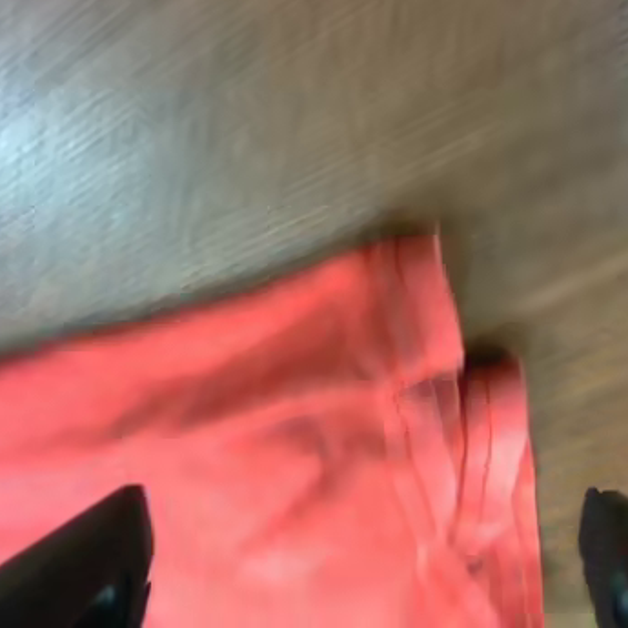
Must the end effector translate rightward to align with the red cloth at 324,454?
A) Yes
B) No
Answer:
B
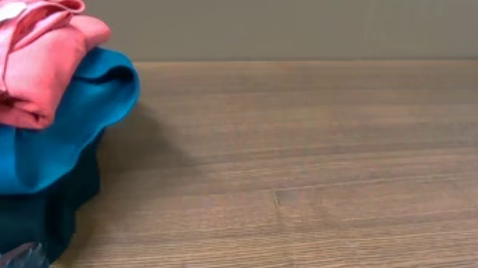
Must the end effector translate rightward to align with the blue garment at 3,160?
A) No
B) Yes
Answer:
A
